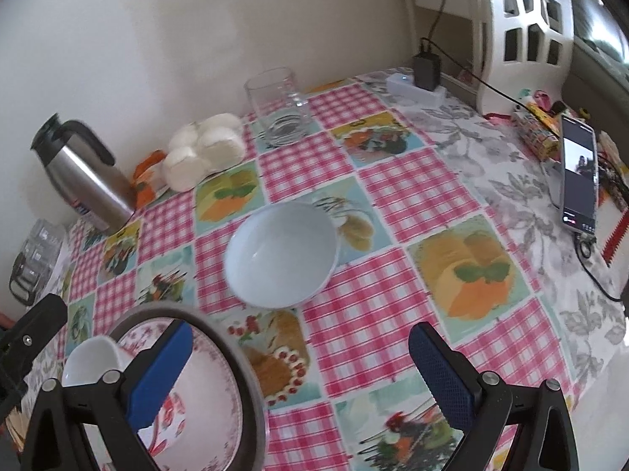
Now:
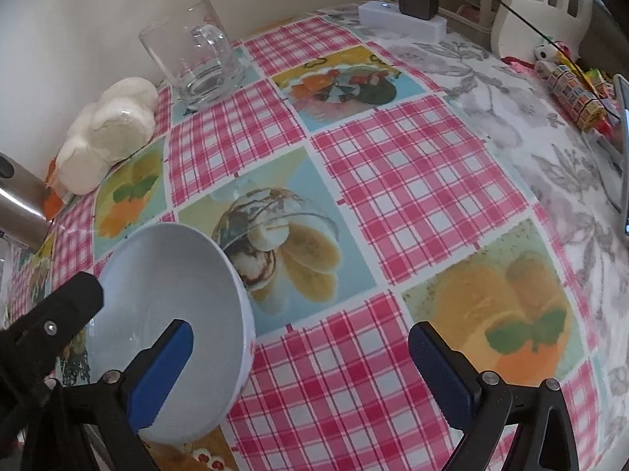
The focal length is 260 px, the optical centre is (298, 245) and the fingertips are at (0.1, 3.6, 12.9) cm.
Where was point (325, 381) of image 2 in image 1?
[366, 291]
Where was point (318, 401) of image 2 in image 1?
[362, 302]
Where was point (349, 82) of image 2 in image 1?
[379, 139]
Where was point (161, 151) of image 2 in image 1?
[254, 169]
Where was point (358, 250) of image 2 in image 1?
[383, 228]
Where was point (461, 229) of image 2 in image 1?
[438, 218]
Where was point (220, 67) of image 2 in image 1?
[295, 118]
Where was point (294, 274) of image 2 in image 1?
[349, 238]
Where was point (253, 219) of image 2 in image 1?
[326, 211]
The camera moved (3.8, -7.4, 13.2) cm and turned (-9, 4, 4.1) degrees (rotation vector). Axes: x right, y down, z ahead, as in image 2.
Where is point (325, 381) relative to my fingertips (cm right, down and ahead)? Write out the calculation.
Match in image 1: (366, 291)
Lens distortion: too large to triangulate
Depth by eye ≈ 12.9 cm
Right of the camera ≈ 1.5 cm
Down from the camera ≈ 7.5 cm
From the fingertips = (right, down, depth) - fingertips = (1.5, 7.5, 12.9) - (0.1, 3.6, 12.9) = (1.4, 3.9, 0.0) cm
Between the fingers? no
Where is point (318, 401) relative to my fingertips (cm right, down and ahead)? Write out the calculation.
Match in image 1: (362, 302)
Lens distortion: too large to triangulate
Depth by eye ≈ 12.5 cm
Right of the camera ≈ 1.1 cm
Down from the camera ≈ 8.7 cm
From the fingertips = (right, down, depth) - fingertips = (1.1, 8.7, 12.5) - (0.1, 3.6, 12.9) = (1.0, 5.1, -0.4) cm
Between the fingers? no
